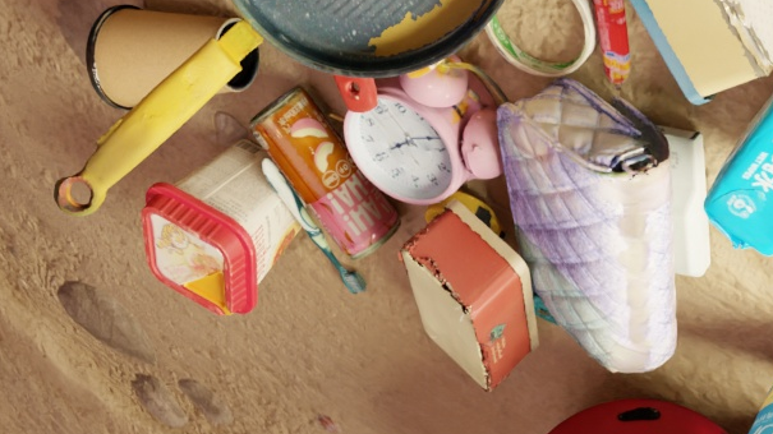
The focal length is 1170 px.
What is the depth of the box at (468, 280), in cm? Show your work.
Opposite edges: (430, 207), (523, 357)
Actual size across the line of sight ≈ 13.9 cm
Size in pixels = √((523 - 430)² + (357 - 207)²) = 176 px
Distance = focal length · actual size / size in pixels = 1170 · 13.9 / 176 = 92.4 cm
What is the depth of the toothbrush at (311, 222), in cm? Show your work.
Opposite edges: (261, 160), (361, 292)
Actual size across the line of sight ≈ 14.7 cm
Size in pixels = √((361 - 261)² + (292 - 160)²) = 166 px
Distance = focal length · actual size / size in pixels = 1170 · 14.7 / 166 = 103.6 cm
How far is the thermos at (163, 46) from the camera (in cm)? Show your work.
Opposite edges: (89, 77), (258, 50)
Actual size across the line of sight ≈ 14.5 cm
Size in pixels = √((258 - 89)² + (77 - 50)²) = 171 px
Distance = focal length · actual size / size in pixels = 1170 · 14.5 / 171 = 99.2 cm
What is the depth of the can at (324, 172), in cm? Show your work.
Opposite edges: (272, 102), (379, 245)
Actual size across the line of sight ≈ 15.1 cm
Size in pixels = √((379 - 272)² + (245 - 102)²) = 179 px
Distance = focal length · actual size / size in pixels = 1170 · 15.1 / 179 = 98.7 cm
